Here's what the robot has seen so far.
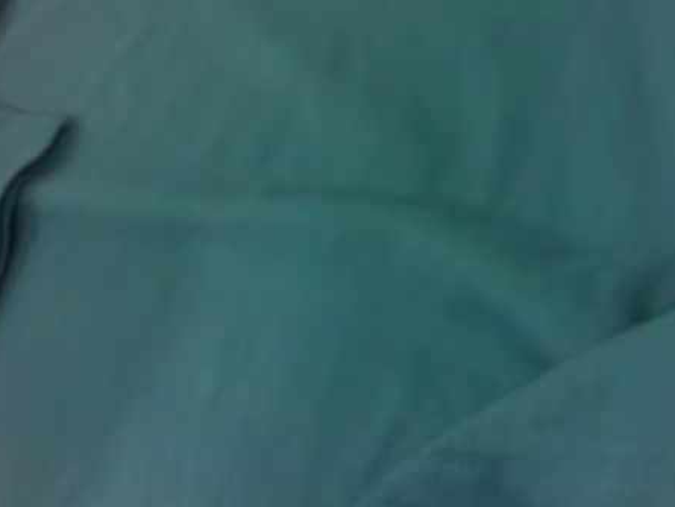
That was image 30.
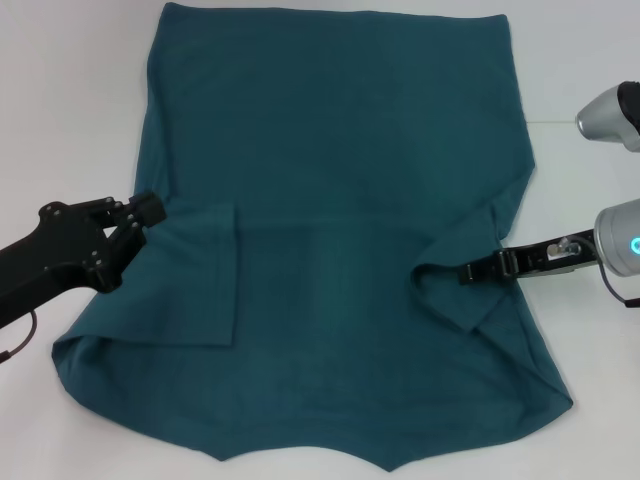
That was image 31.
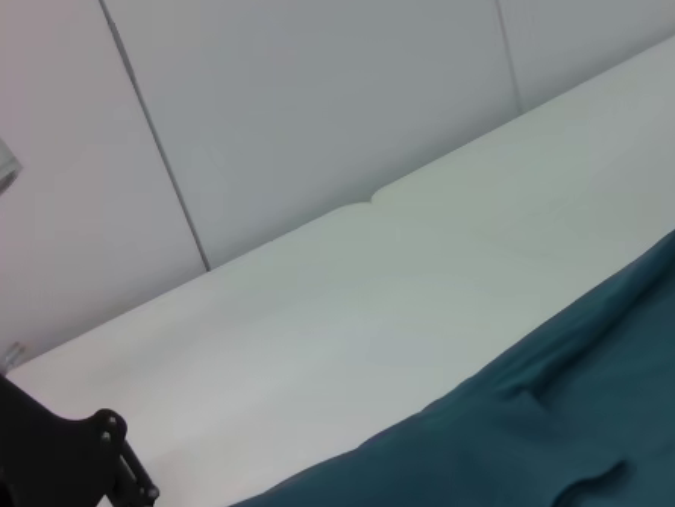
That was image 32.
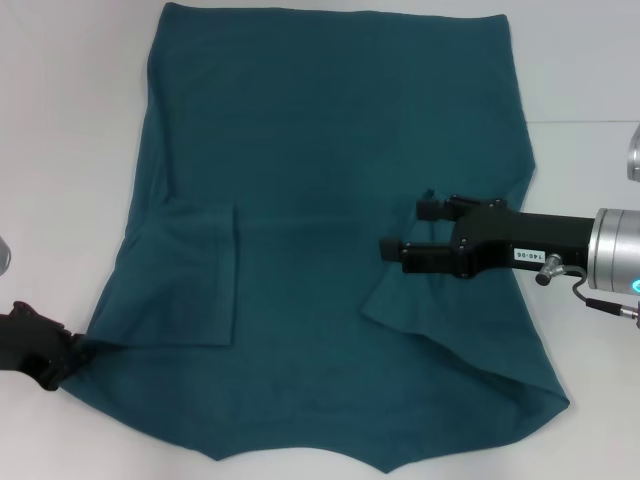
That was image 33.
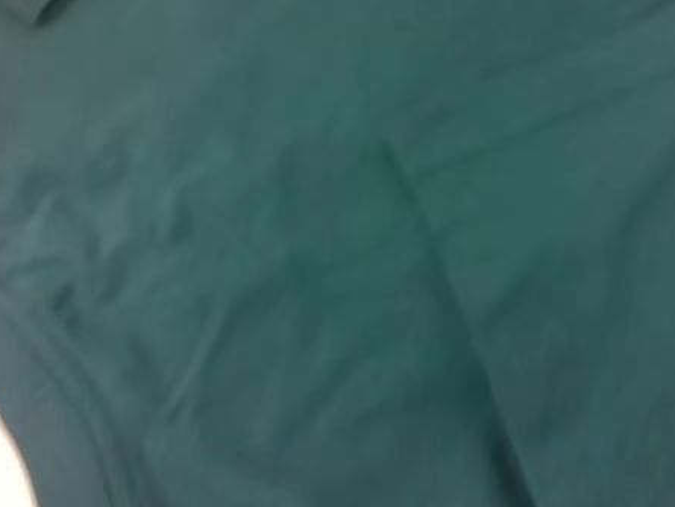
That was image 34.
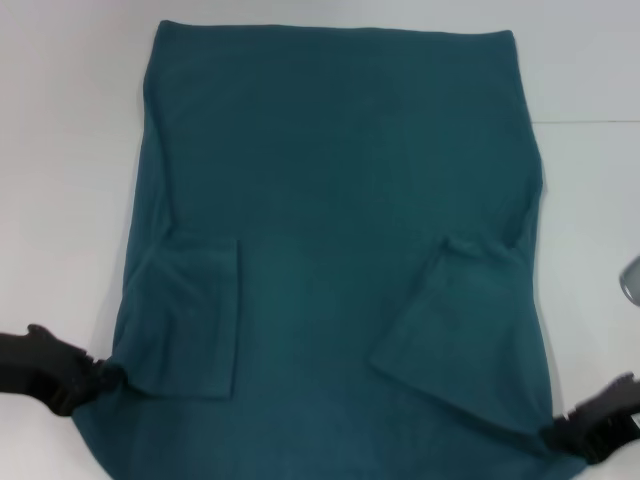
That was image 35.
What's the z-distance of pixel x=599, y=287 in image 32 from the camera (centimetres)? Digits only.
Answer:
57.8
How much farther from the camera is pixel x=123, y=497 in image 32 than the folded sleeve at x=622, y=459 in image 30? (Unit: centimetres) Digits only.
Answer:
24.0
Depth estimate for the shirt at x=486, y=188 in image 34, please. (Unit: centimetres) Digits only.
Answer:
30.0
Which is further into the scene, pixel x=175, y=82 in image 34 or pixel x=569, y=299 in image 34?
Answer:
pixel x=175, y=82 in image 34
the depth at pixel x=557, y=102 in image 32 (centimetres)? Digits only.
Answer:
97.3
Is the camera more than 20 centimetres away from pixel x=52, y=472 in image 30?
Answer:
yes
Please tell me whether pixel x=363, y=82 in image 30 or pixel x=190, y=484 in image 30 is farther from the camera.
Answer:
pixel x=363, y=82 in image 30
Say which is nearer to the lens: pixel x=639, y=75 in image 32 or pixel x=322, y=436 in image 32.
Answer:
pixel x=322, y=436 in image 32
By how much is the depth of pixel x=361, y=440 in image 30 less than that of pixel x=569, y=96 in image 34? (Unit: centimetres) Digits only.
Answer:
4.8
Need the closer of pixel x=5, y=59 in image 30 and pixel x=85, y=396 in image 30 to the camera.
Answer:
pixel x=85, y=396 in image 30
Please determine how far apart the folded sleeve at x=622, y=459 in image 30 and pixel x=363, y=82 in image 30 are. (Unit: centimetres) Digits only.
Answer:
16.3
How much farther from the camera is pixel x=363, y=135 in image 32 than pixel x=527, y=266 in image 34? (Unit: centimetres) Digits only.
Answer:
62.5
